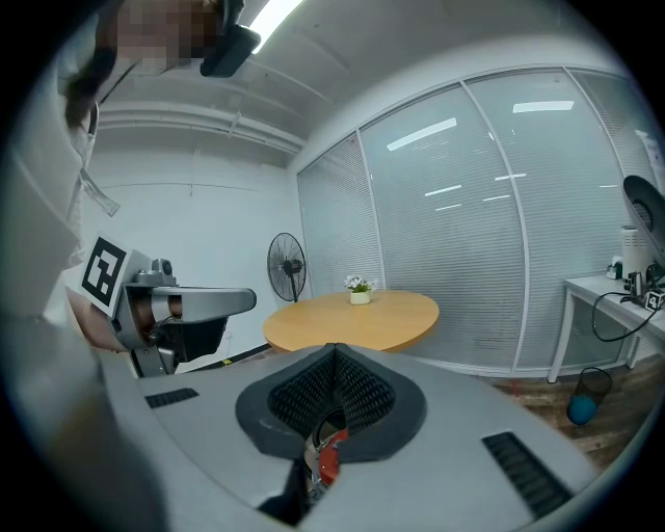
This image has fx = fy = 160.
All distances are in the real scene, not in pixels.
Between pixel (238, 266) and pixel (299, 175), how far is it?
58.8 inches
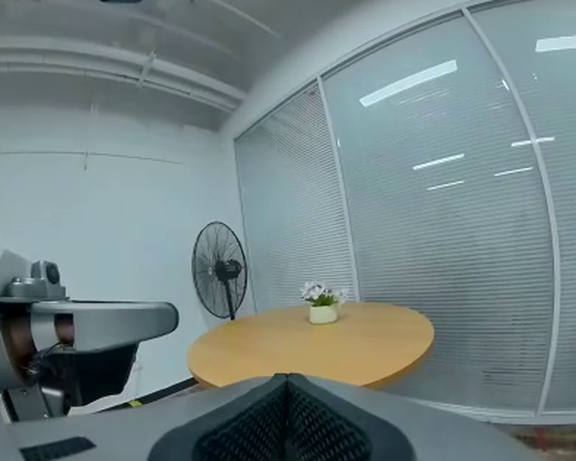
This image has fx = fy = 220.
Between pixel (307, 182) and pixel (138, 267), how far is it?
59.3 inches
